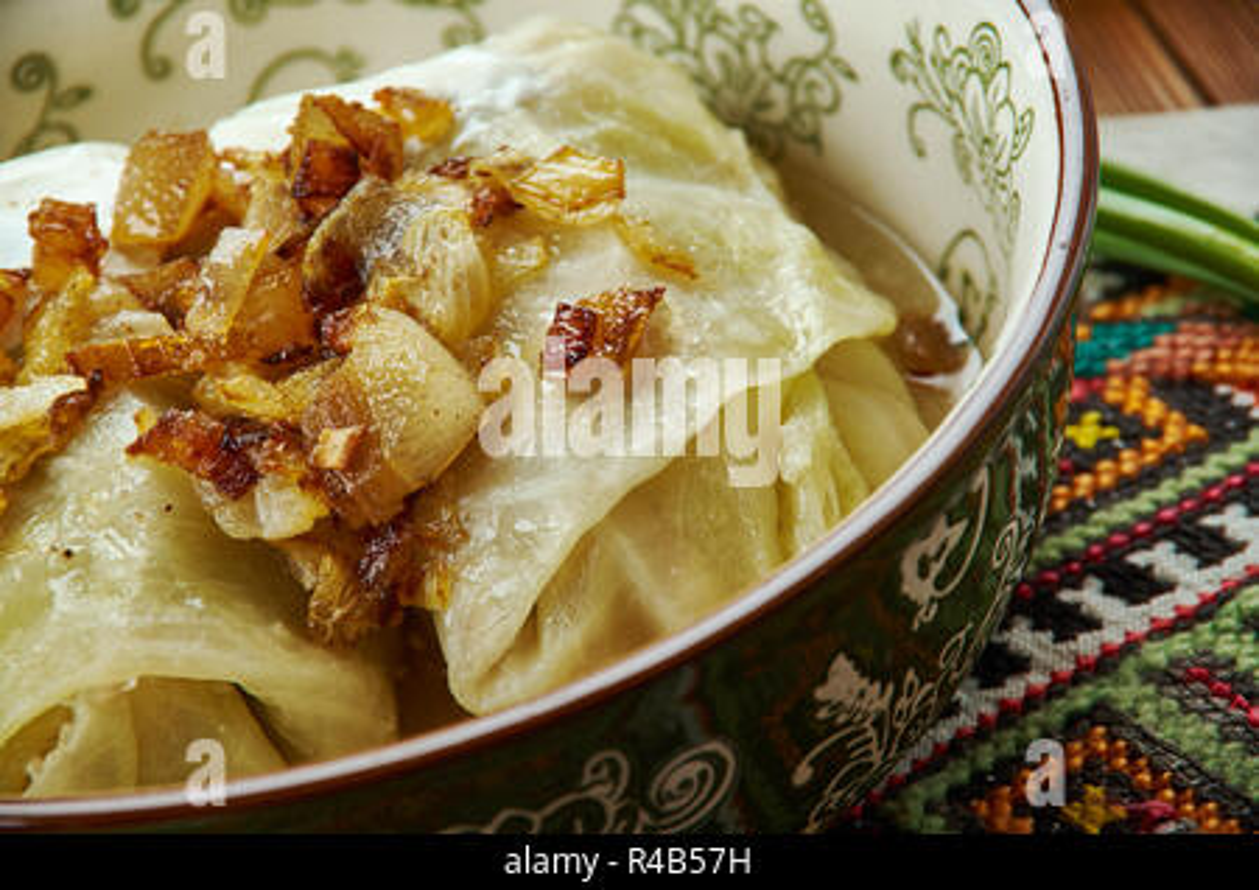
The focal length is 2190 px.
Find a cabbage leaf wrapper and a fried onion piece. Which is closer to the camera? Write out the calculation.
Cabbage leaf wrapper: at (723, 312), depth: about 28.1 cm
Fried onion piece: at (393, 415), depth: about 25.5 cm
Depths: 25.5 < 28.1
Closer to the camera: fried onion piece
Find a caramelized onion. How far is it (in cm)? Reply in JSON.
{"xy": [600, 328], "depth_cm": 26.6}
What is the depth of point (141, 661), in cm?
25.0
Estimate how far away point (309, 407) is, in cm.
26.0
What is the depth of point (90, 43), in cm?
36.5
